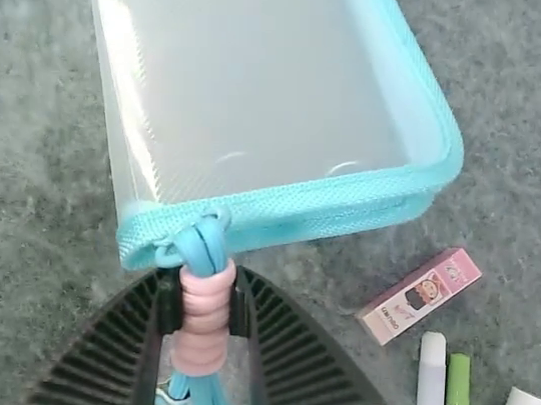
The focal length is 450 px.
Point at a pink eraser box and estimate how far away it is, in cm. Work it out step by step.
Position in the image: (440, 279)
Endpoints: (368, 329), (470, 258)
Span in pixels = √((470 - 368)² + (329 - 258)²) = 124 px
True span ≈ 6.0 cm
Depth = focal length · true span / span in pixels = 450 · 6.0 / 124 = 21.8 cm
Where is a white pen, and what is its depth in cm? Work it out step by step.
Position in the image: (431, 387)
Endpoints: (418, 389), (444, 390)
Span in pixels = √((444 - 418)² + (390 - 389)²) = 26 px
True span ≈ 1.2 cm
Depth = focal length · true span / span in pixels = 450 · 1.2 / 26 = 20.8 cm
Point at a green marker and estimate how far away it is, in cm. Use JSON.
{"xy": [458, 386], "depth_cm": 22.1}
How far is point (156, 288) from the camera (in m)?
0.118
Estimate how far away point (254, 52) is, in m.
0.216
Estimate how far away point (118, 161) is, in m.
0.217
